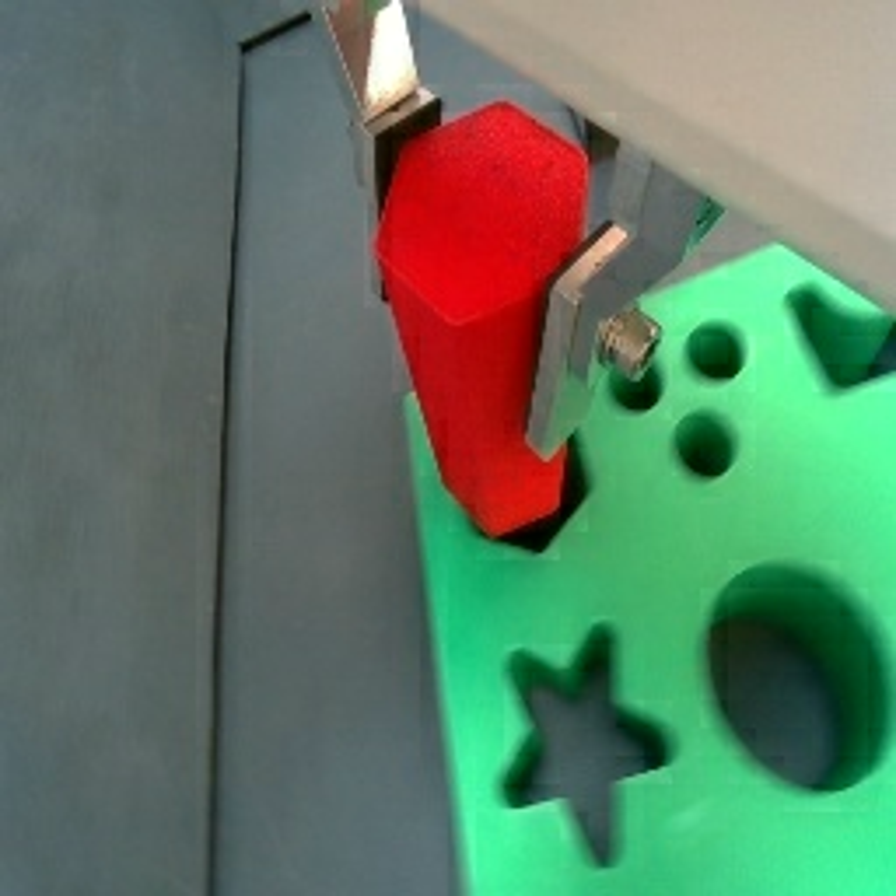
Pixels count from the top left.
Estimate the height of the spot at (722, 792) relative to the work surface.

49 mm

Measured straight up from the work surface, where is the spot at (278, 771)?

0 mm

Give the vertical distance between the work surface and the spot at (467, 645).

48 mm

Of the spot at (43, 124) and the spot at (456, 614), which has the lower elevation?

The spot at (456, 614)

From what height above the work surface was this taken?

245 mm

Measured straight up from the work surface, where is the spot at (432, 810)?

0 mm

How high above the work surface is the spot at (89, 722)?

47 mm

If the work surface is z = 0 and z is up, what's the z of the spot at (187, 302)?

26 mm

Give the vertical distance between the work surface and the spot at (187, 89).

34 mm

